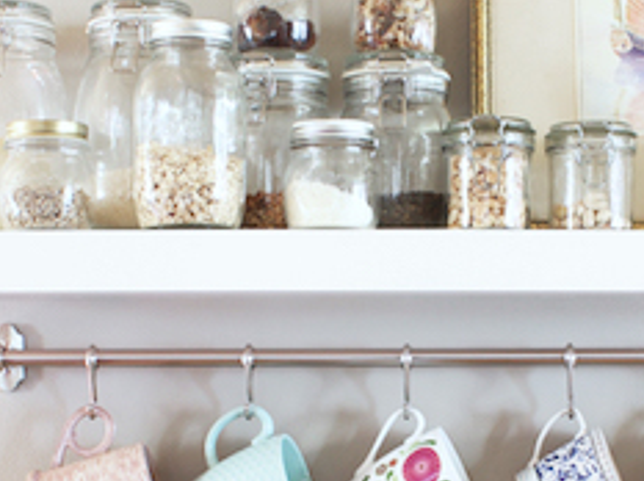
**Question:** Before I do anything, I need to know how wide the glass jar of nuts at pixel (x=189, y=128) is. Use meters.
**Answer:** around 0.086 m

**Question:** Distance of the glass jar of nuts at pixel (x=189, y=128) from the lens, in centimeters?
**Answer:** around 143.8 cm

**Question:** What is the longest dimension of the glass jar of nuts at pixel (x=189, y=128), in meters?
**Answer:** around 0.161 m

